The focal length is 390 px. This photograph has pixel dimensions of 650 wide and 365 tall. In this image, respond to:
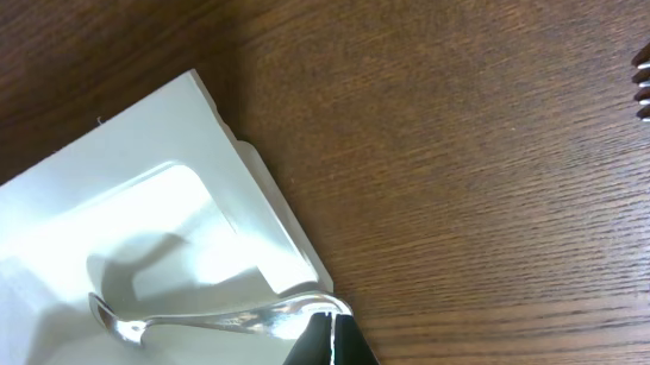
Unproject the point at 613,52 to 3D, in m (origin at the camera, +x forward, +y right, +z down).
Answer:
(0.113, 0.086, -0.039)

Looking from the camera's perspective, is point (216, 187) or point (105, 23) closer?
point (216, 187)

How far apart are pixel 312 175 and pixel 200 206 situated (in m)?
0.063

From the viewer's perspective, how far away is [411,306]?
0.176 m

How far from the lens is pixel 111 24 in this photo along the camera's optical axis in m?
0.157

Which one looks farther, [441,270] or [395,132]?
[441,270]

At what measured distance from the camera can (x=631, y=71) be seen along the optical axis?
4.50 inches

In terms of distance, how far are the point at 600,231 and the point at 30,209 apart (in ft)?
0.693

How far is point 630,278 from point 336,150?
12.1 centimetres

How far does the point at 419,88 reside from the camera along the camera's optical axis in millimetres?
134

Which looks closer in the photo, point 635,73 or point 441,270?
point 635,73

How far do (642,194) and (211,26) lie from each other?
0.163 metres

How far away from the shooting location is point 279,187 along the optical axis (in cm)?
16.8

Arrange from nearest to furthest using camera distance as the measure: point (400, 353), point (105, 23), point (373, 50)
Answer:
1. point (373, 50)
2. point (105, 23)
3. point (400, 353)

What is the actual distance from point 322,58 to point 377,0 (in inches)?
1.06

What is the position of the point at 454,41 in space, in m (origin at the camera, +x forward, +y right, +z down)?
(0.124, 0.042, -0.046)

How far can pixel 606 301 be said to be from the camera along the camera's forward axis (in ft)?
0.485

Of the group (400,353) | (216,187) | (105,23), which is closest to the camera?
(216,187)

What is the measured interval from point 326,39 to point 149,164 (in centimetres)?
7.2

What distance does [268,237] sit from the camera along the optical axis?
0.379 feet

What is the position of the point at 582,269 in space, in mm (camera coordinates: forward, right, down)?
(145, 99, 33)

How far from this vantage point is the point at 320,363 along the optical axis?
0.067 meters

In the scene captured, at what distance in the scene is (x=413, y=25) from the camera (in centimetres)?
12.6
